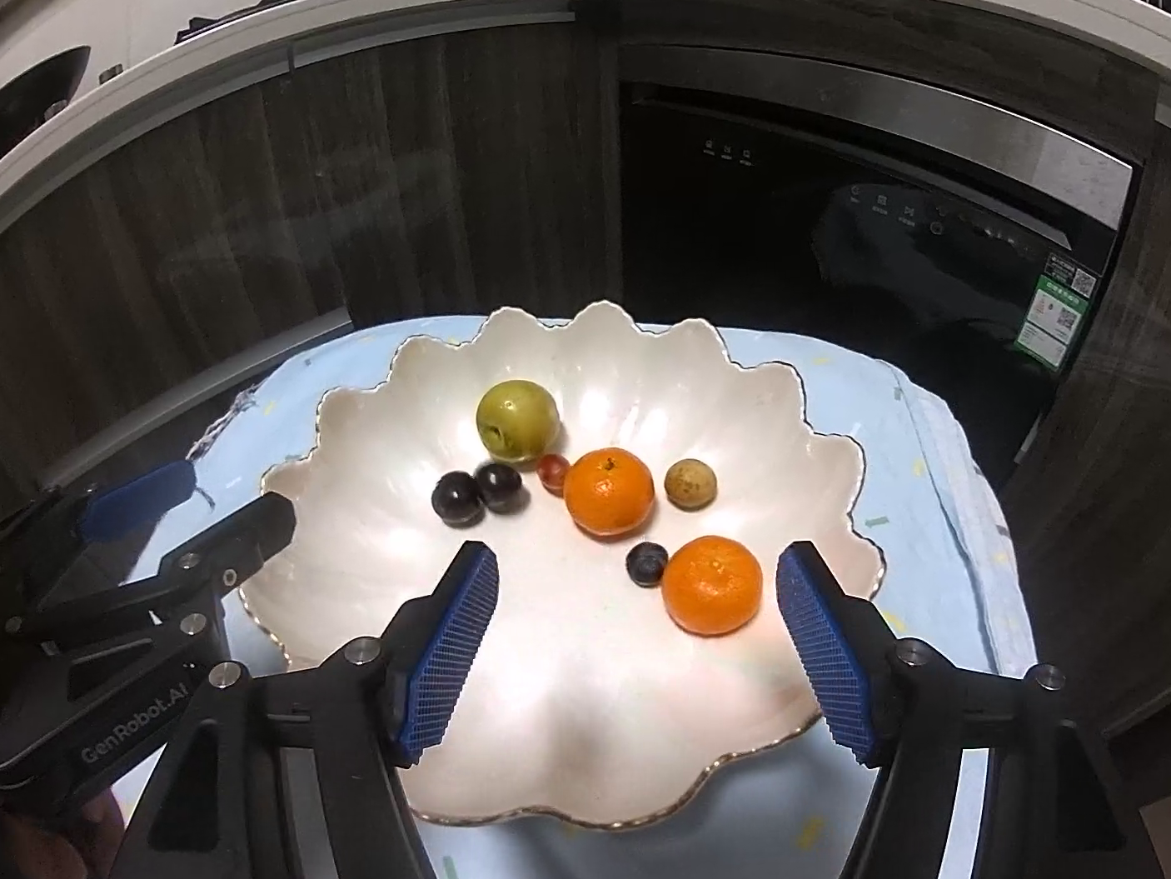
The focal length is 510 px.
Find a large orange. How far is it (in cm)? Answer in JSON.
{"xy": [609, 483], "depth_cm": 24.5}
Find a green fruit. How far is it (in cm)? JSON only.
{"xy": [515, 416], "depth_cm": 27.4}
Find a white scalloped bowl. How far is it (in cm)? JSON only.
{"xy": [590, 712], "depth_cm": 18.7}
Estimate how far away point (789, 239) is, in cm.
48.4
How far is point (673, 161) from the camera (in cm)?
56.7
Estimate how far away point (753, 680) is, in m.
0.180
